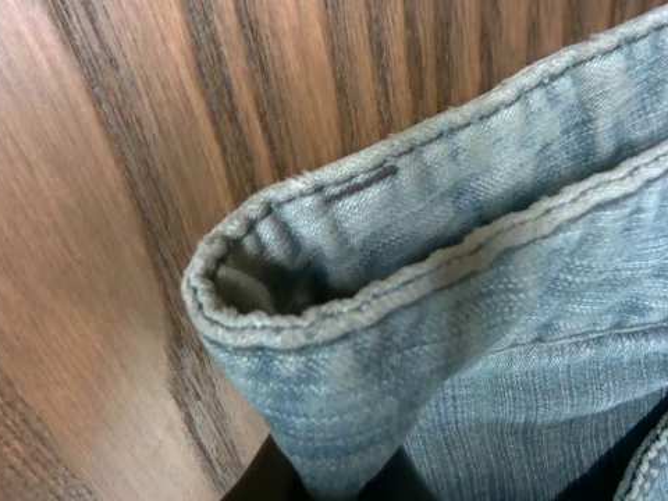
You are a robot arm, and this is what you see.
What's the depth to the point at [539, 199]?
7.9 cm
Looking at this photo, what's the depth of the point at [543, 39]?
7.1 cm
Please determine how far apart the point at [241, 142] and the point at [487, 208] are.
4.3 cm
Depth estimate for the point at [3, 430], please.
9.4 cm
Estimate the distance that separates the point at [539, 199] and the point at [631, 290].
3.1 cm
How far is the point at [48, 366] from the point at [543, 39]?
10.8 cm
